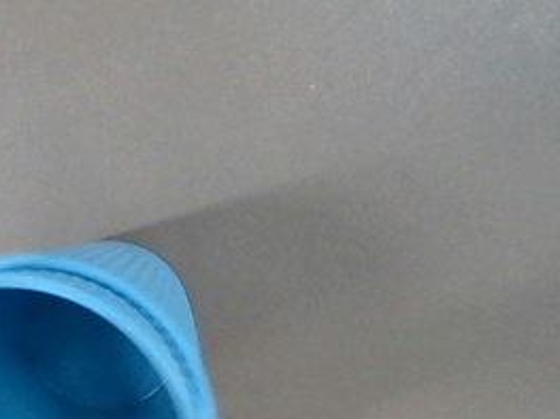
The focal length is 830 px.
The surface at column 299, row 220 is 0 in above the work surface.
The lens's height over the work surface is 11 in.
